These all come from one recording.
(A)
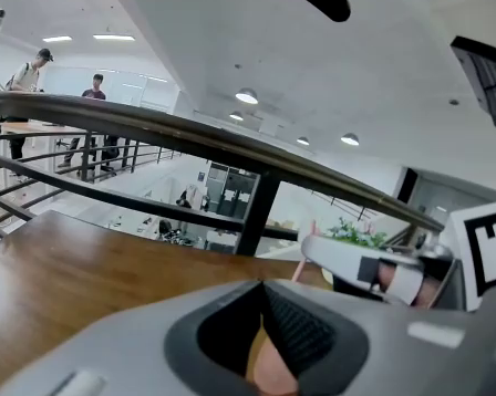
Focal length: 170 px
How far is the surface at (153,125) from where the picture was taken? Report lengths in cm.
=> 32.2 cm
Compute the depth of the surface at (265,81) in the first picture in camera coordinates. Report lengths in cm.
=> 367.4 cm
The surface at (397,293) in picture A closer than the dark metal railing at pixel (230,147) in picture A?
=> Yes
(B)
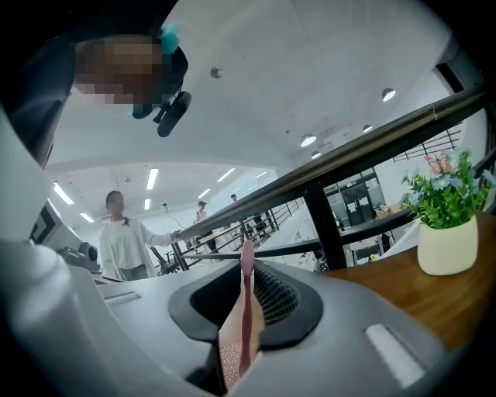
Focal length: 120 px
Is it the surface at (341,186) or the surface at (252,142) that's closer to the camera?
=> The surface at (252,142)
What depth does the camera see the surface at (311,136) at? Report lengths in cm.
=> 271.5 cm
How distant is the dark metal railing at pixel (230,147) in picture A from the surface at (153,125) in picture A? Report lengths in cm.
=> 17.9 cm
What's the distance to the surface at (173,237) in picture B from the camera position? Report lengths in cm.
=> 102.4 cm
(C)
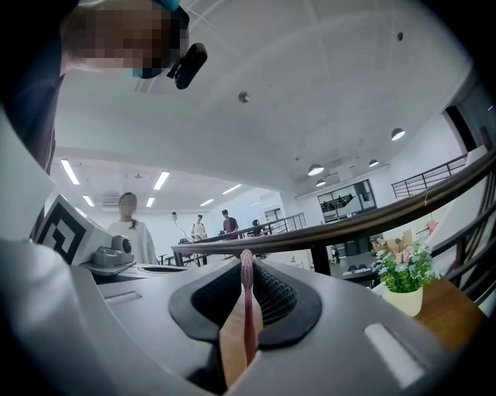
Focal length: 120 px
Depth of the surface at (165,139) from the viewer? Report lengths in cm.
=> 148.7 cm
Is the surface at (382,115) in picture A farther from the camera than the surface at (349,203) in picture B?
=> No
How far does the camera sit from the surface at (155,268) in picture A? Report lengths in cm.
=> 27.0 cm
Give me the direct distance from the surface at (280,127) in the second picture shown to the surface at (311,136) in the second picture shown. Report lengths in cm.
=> 106.8 cm
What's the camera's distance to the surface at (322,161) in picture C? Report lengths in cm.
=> 421.2 cm
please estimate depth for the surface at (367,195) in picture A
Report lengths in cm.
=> 47.9 cm
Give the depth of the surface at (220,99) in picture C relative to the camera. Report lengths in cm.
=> 177.8 cm
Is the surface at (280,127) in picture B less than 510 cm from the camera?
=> Yes
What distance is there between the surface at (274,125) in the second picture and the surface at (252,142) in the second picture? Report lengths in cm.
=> 85.8 cm
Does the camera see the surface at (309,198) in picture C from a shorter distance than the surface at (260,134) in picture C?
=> No
